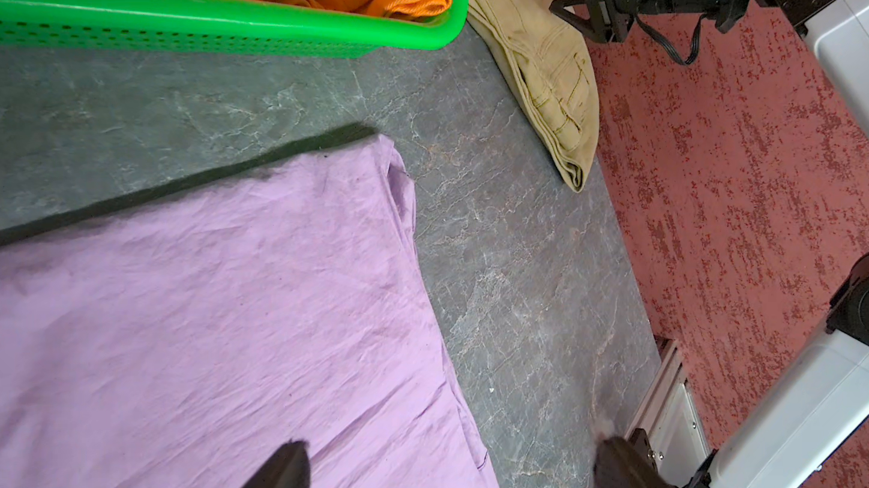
Measured from the fingertips, the green basket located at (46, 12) is 19.5 centimeters away.
